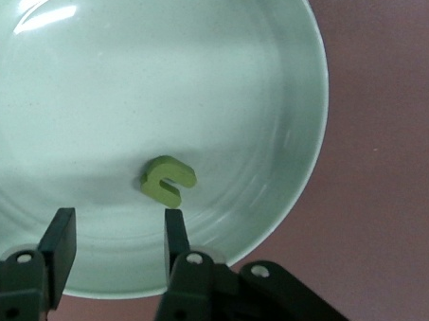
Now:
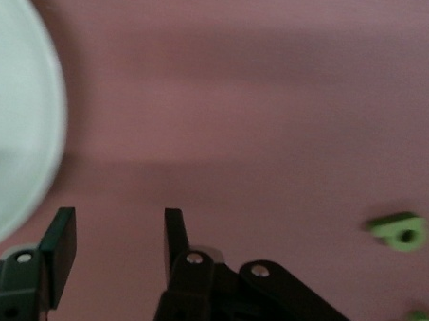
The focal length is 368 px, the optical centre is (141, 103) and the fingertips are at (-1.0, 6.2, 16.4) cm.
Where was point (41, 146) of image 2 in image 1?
[281, 148]
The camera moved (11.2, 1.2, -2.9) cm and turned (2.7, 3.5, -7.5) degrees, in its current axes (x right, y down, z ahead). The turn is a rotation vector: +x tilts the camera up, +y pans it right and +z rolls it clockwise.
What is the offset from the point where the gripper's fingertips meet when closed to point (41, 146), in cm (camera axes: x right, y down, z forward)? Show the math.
Same point in image 1: (281, 148)
Lens distortion: small
Without the rotation = (281, 148) rotated by (-2.7, -3.5, 7.5) degrees = (249, 181)
Parallax in x = 249 - 41 = 208 px
Pixels from centre = 249 - 141 = 108 px
Depth = (focal length × move right - pixels from centre × move ahead) / parallax = (368 × 11.2 - 108 × (-2.9)) / 208 = (4121.6 - (-313.2)) / 208 = 4434.8 / 208 = 21.3 cm
Right of the camera = (x - centre x) × depth / focal length = (41 - 141) × 21.3 / 368 = -5.8 cm
Down from the camera = (y - centre y) × depth / focal length = (146 - 103) × 21.3 / 368 = 2.5 cm
From the fingertips = (right, down, depth) - fingertips = (-5.8, 2.5, 21.3) - (-1.0, 6.2, 16.4) = (-4.8, -3.7, 4.9) cm
Between the fingers? no
